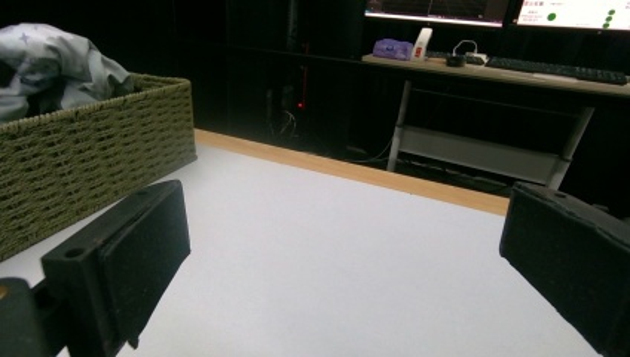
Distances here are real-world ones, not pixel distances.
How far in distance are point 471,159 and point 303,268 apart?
5.018ft

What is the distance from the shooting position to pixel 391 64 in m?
1.121

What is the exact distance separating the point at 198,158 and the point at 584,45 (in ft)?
5.738

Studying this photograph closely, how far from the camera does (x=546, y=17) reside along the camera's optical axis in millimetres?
1246

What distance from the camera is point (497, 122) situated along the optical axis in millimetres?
1635

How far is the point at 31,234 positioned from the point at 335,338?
0.307 meters

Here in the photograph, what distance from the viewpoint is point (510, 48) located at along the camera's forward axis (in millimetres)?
1538

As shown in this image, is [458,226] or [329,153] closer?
[458,226]

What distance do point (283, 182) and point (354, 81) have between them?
1.343 metres

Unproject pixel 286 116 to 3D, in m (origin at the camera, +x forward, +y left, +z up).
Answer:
(2.083, 0.183, 0.395)

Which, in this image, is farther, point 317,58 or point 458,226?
point 317,58

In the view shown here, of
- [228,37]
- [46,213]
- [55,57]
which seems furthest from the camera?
[228,37]

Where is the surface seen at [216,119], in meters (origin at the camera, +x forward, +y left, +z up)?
(1.612, 0.490, 0.291)

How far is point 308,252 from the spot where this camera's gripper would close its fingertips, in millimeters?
223

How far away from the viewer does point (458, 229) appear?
373mm

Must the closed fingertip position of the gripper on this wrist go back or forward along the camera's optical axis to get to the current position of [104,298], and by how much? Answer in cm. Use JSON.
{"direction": "back", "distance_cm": 5.0}

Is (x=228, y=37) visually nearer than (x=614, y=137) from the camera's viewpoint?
Yes

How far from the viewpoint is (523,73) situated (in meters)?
1.154

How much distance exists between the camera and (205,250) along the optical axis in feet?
1.040

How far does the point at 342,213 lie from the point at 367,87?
1.751 m

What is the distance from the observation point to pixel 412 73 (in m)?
1.061

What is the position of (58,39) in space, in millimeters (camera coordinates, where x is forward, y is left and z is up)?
(400, 319, 173)

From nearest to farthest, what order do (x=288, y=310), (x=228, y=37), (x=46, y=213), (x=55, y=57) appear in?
(x=288, y=310)
(x=46, y=213)
(x=55, y=57)
(x=228, y=37)

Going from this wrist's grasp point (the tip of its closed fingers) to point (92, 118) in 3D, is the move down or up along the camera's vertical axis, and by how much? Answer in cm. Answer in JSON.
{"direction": "up", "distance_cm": 7.0}

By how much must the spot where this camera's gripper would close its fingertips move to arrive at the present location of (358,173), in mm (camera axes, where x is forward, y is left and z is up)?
(411, -63, 14)

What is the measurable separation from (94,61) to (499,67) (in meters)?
1.313

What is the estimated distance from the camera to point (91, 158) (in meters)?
0.351
